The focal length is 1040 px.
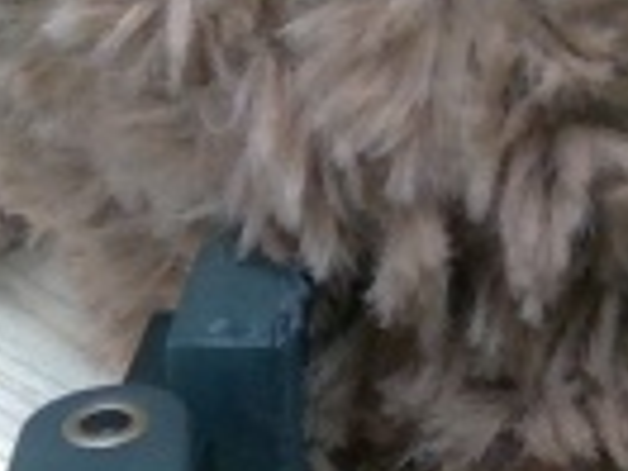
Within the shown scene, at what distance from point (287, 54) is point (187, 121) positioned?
0.036ft

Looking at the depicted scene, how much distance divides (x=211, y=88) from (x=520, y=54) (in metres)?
0.02

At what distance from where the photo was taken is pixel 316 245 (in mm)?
79

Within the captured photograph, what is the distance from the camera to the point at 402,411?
0.269ft

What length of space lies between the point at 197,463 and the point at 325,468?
0.02 metres

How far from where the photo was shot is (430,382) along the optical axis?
0.08 meters

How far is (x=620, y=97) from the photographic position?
0.07 metres

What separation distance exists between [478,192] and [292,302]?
0.02 metres

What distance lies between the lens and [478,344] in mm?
79

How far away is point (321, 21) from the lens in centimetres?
7.6

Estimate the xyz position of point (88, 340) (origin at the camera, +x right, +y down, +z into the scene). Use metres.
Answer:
(-0.035, 0.016, 0.166)

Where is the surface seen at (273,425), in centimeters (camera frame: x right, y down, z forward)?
(-0.3, 1.3, 7.3)

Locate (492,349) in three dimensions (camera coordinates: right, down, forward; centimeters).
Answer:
(1.4, 0.9, 7.9)

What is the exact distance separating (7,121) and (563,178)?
0.05 meters

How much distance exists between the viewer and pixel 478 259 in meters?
0.08

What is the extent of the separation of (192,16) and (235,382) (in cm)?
2.8

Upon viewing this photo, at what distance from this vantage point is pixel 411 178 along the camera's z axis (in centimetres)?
7.5

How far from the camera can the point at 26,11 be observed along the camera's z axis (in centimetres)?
8.7
